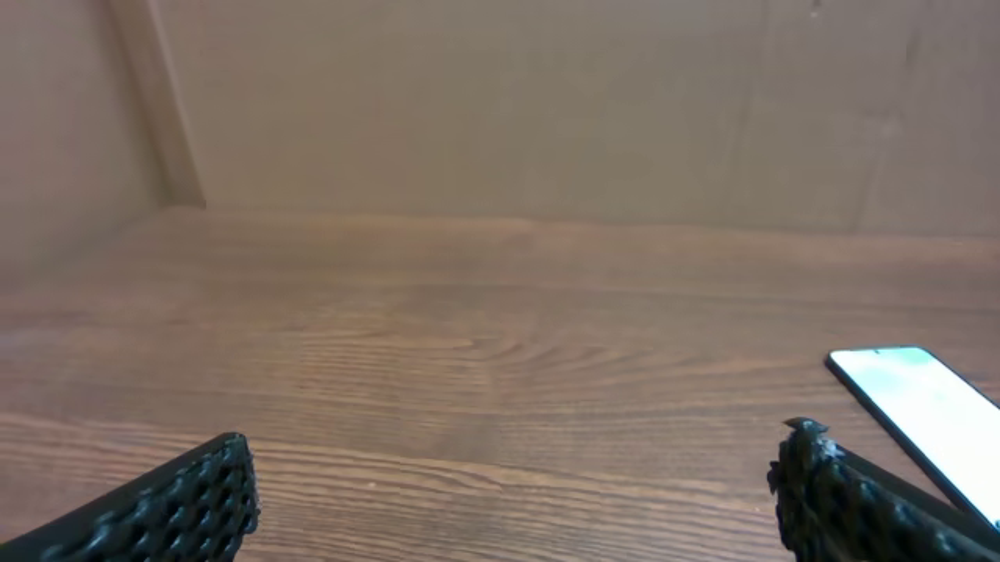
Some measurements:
Is the fingertip distance to the phone near (939, 416) shorter than 700 millimetres? (Y/N)
Answer:
Y
